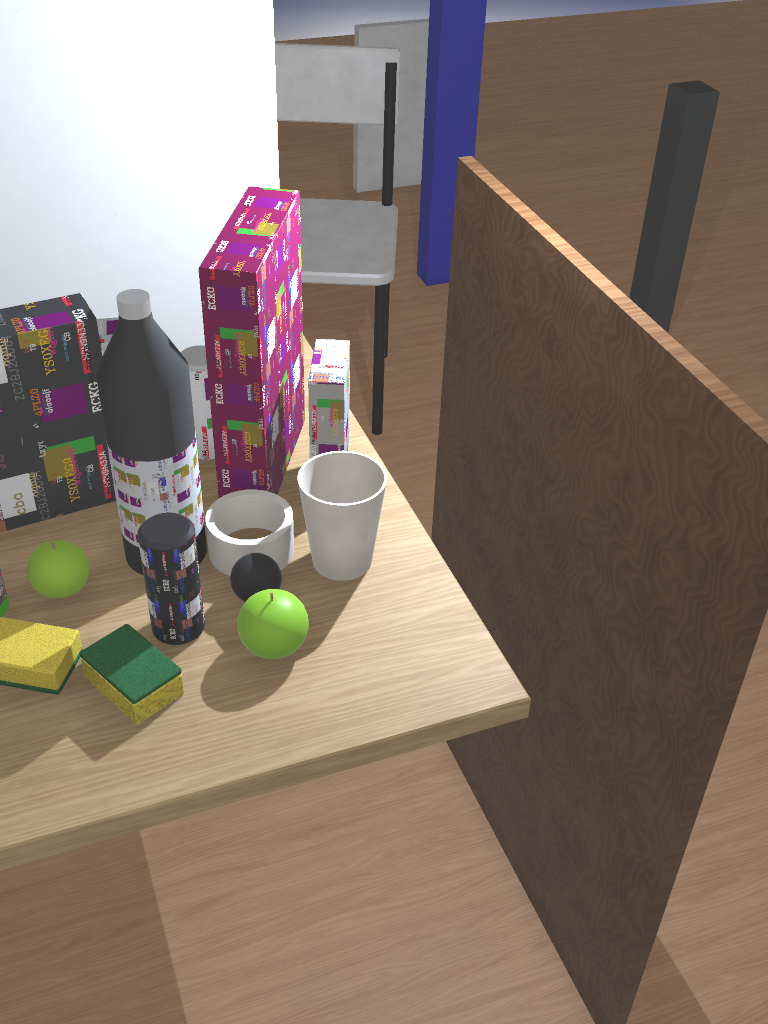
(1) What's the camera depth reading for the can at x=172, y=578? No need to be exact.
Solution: Approx. 105 cm.
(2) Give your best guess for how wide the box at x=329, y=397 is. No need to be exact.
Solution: Approx. 4 cm.
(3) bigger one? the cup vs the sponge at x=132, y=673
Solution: The cup.
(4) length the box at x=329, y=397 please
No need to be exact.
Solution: Approx. 12 cm.
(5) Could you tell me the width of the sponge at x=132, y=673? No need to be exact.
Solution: Approx. 6 cm.
